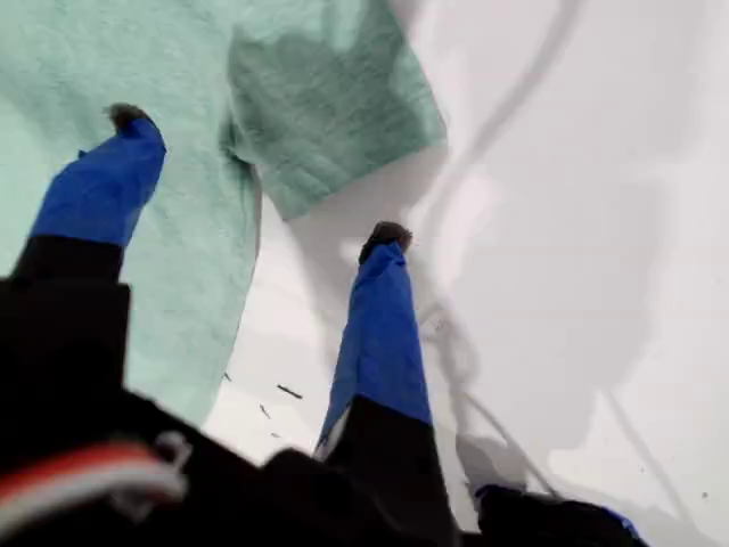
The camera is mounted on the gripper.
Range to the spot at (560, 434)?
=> 26.4cm.
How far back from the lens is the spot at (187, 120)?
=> 24.8cm.
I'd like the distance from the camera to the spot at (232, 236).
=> 27.2cm.
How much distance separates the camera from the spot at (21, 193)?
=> 29.5cm.
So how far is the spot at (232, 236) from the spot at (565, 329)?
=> 15.9cm.
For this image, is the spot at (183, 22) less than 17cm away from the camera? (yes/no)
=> No.
